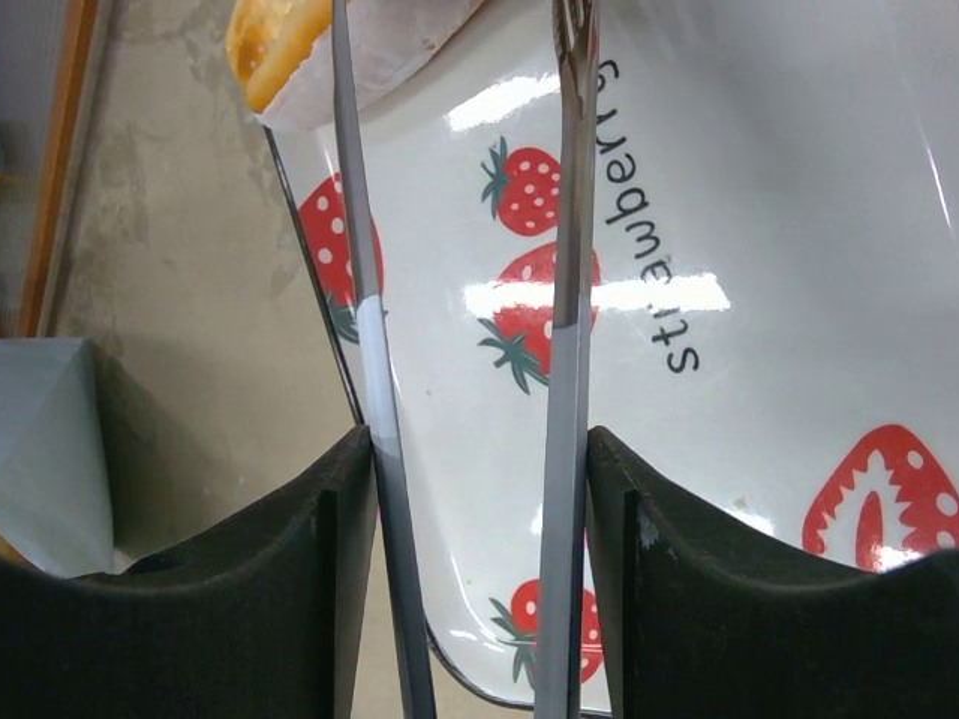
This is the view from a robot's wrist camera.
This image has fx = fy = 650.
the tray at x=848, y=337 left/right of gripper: Right
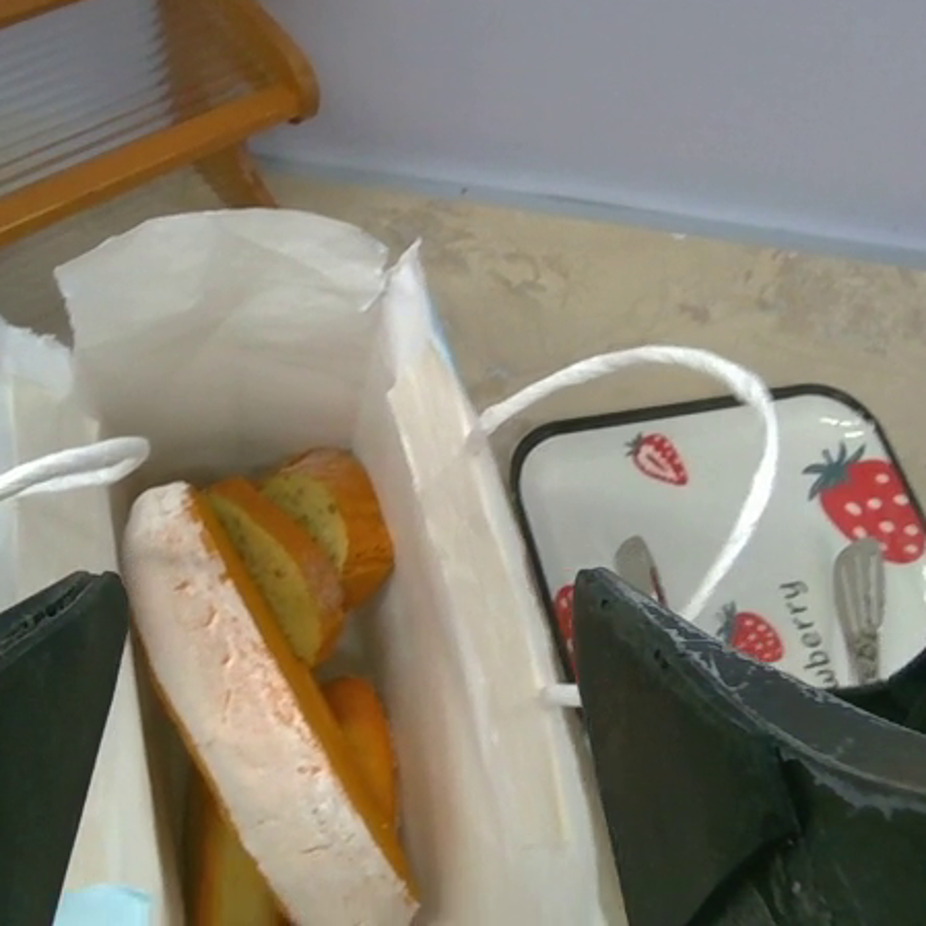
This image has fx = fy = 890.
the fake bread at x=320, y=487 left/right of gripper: Left
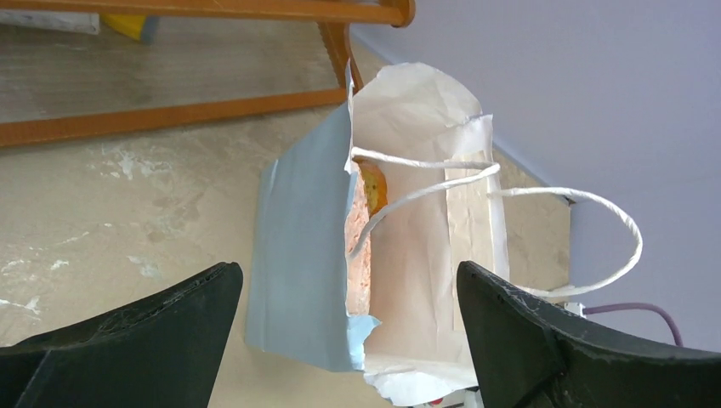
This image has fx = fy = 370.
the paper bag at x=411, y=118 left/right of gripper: Right
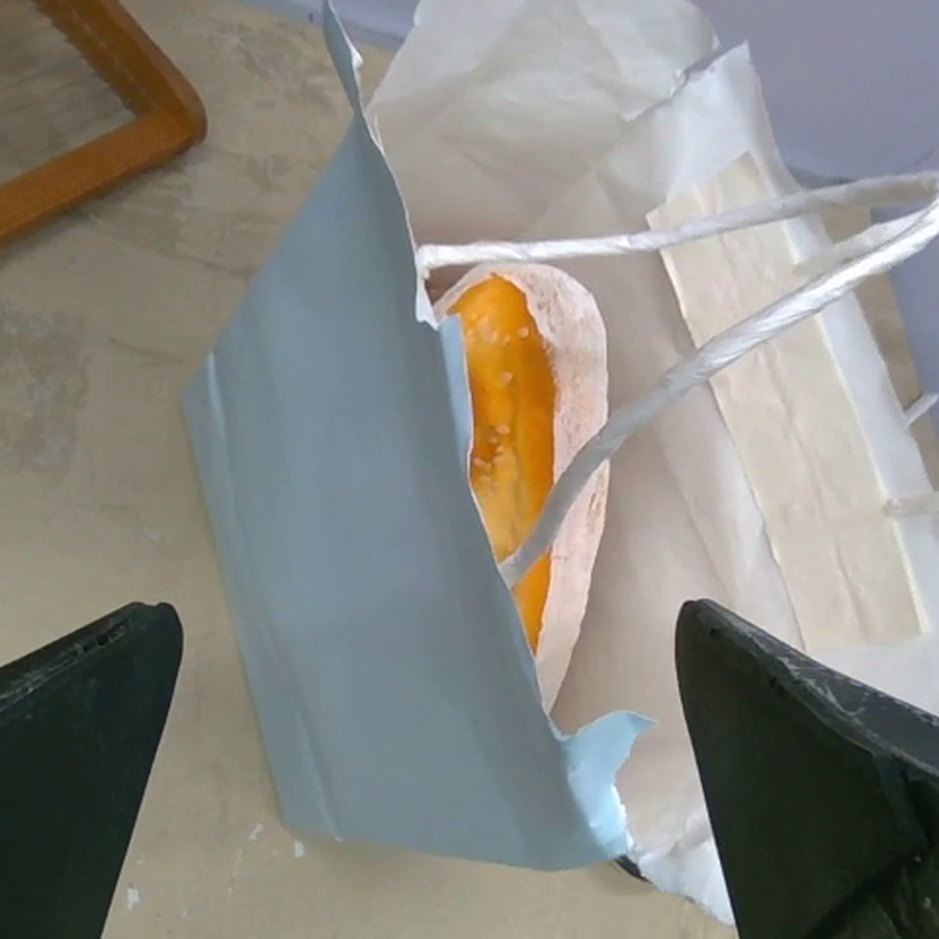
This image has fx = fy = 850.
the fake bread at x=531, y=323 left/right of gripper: Right
